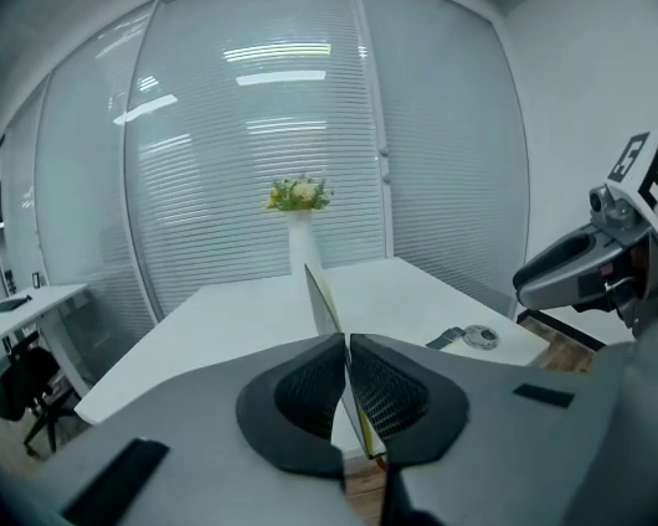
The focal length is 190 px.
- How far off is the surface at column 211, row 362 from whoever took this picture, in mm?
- About 285 mm from the camera.
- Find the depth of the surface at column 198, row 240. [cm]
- It's roughly 62.4 cm from the lens.
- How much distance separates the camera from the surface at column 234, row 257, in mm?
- I'd estimate 660 mm.
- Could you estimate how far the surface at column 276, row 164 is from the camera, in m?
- Maybe 0.590 m.
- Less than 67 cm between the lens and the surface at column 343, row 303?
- Yes
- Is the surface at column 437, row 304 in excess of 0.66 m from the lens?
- No
